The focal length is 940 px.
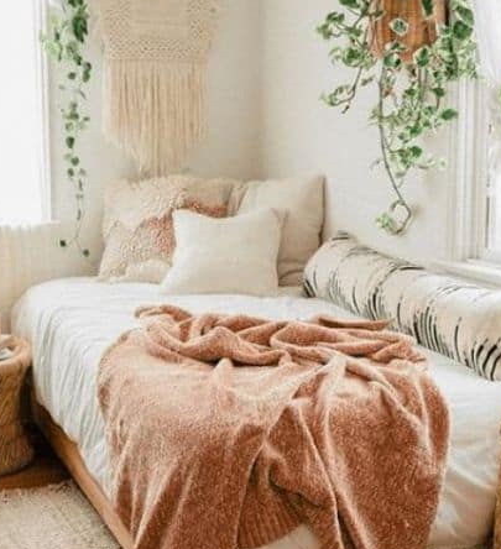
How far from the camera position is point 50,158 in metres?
3.87

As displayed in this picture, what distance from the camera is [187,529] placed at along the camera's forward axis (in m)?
1.96

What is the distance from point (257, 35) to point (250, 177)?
64 centimetres

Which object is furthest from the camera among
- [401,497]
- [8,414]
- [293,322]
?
[8,414]

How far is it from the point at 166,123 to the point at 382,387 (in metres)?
2.17

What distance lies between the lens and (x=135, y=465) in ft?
7.30

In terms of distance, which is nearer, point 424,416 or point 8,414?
point 424,416

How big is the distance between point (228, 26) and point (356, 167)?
1.04 m

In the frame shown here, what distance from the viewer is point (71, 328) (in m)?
3.16

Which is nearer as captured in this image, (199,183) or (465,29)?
(465,29)

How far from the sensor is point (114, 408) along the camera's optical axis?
2.44 meters

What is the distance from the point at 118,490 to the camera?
7.51 ft

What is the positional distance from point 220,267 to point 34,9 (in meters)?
1.30

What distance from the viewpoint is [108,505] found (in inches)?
107

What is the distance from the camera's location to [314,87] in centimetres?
382

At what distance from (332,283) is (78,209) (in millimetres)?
1261

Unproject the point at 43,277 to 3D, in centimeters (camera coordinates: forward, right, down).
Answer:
(394, -87, 1)

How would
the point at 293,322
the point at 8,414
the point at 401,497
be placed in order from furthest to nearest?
the point at 8,414
the point at 293,322
the point at 401,497

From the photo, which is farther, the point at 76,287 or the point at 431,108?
the point at 76,287

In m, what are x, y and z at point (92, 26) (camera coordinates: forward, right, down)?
(3.89, -0.66, -1.04)

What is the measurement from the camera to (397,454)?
6.88ft

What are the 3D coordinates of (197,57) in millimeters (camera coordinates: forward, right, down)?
(4058, -232, -945)

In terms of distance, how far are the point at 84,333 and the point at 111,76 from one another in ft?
4.35
